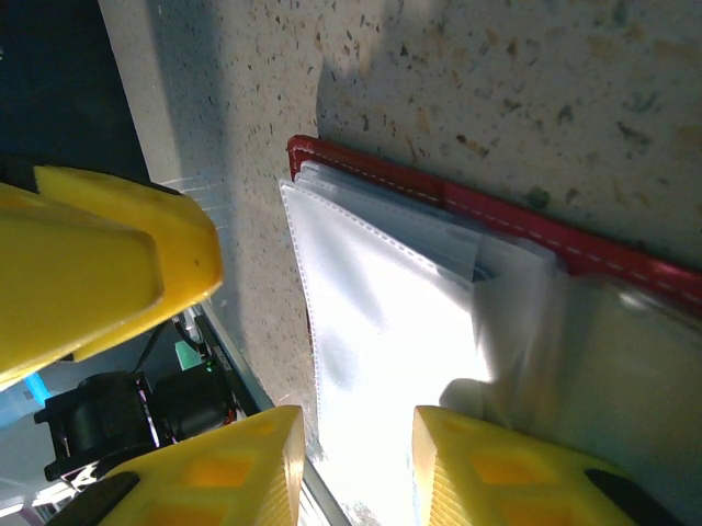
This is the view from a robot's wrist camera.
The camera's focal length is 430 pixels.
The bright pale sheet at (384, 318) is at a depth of 99 mm.
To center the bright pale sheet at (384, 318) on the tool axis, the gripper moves 6 mm right and 18 mm up.
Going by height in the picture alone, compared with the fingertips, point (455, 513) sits lower.
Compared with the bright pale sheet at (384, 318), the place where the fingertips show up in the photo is lower.
